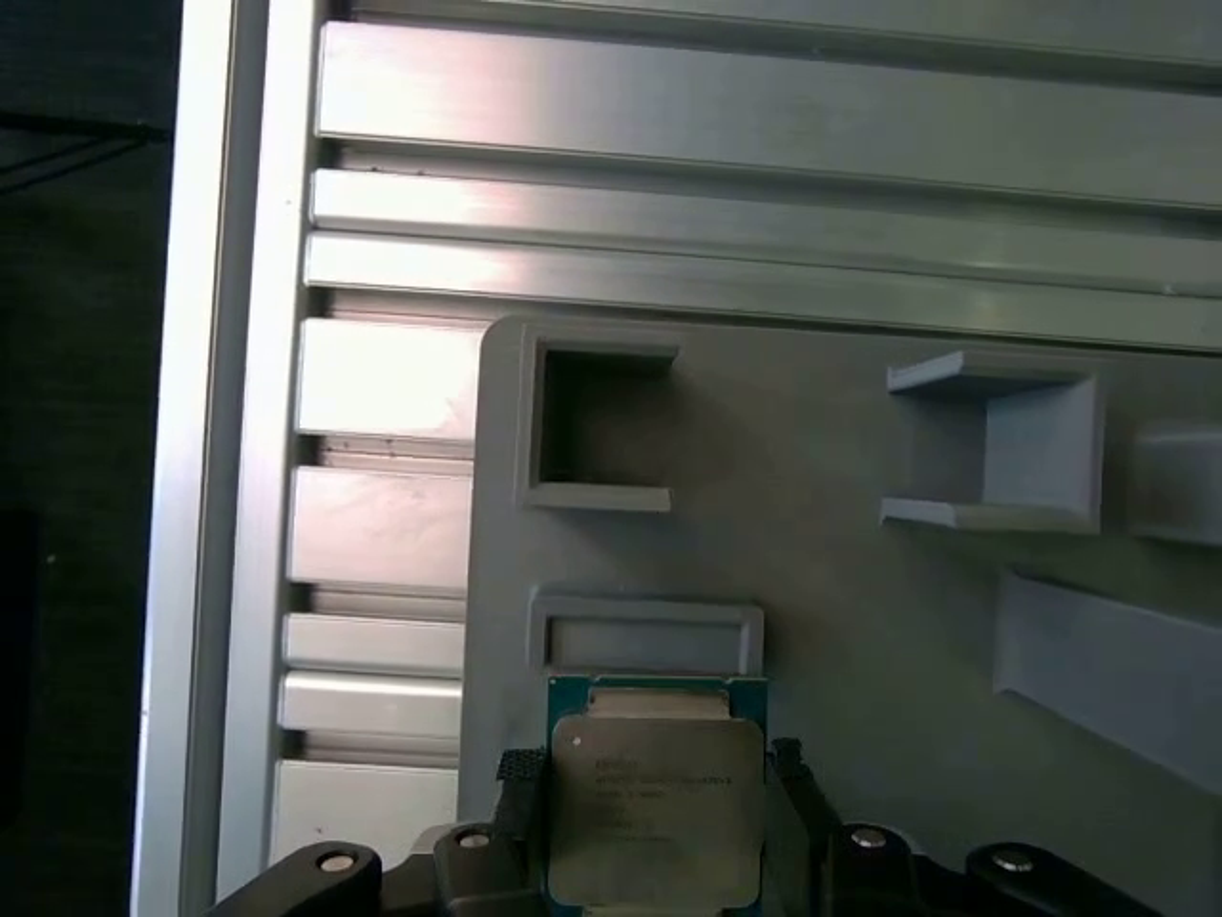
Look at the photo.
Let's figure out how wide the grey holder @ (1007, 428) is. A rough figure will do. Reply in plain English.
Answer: I'd say 48 mm.
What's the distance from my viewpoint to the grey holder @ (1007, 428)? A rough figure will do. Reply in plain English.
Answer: The camera is 193 mm from the grey holder @ (1007, 428).
